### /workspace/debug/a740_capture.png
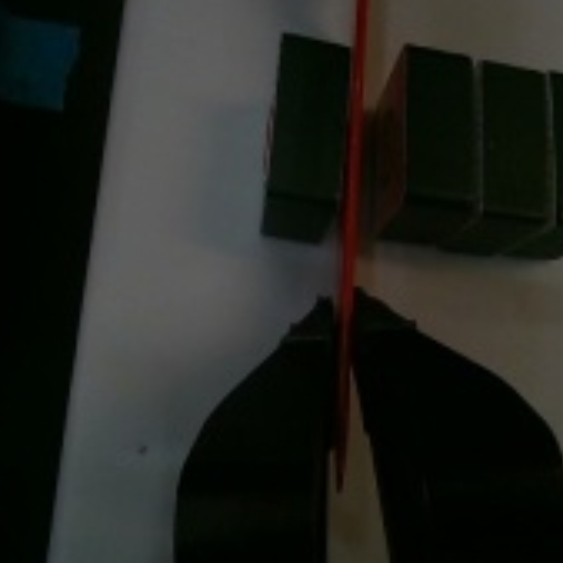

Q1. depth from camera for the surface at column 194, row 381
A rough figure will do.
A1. 157 mm.

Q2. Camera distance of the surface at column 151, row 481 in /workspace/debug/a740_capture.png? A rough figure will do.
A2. 153 mm.

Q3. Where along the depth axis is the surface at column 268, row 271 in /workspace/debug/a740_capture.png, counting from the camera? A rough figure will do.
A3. 163 mm.

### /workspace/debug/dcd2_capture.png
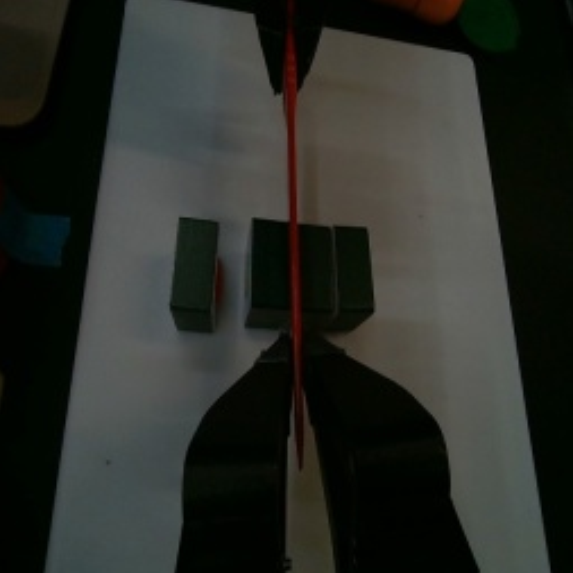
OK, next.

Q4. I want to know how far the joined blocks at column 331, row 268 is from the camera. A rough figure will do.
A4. 176 mm.

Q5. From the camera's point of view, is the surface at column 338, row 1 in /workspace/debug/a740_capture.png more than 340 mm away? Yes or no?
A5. No.

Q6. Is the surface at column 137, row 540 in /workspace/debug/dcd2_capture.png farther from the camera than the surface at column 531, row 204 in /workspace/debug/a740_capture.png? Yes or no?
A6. Yes.

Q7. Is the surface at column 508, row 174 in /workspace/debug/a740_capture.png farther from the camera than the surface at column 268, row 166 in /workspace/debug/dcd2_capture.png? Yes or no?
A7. No.

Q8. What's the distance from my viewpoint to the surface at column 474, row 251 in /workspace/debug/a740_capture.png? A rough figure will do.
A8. 160 mm.

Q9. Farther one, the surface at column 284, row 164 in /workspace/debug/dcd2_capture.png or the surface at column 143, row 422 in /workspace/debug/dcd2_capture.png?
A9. The surface at column 284, row 164 in /workspace/debug/dcd2_capture.png.

